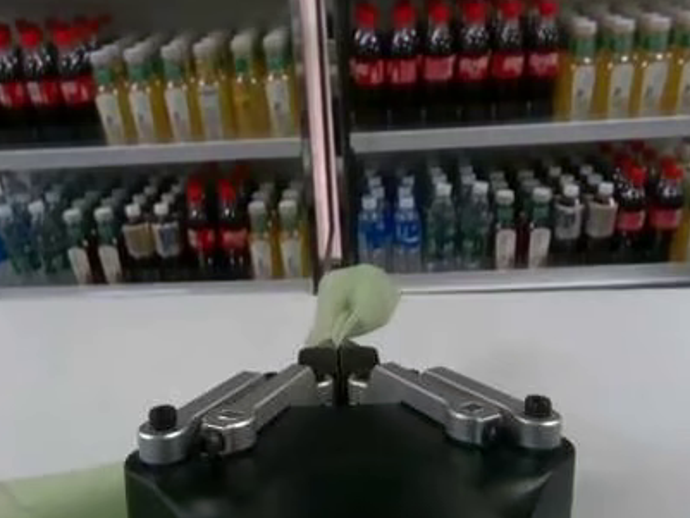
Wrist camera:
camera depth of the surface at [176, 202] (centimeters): 134
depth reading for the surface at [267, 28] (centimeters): 140
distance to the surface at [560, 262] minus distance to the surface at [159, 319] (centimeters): 84
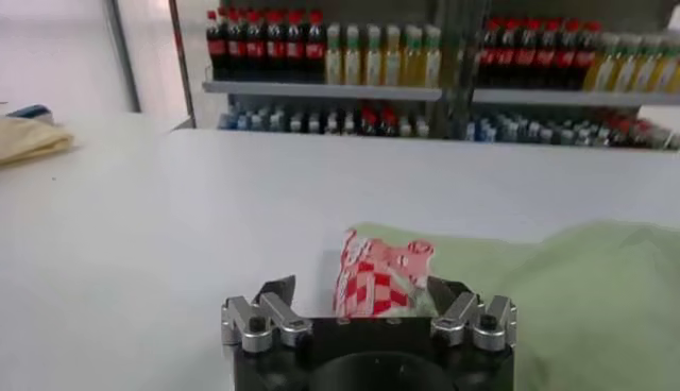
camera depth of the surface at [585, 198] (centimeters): 42
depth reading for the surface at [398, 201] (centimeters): 40
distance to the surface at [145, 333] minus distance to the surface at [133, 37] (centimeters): -166
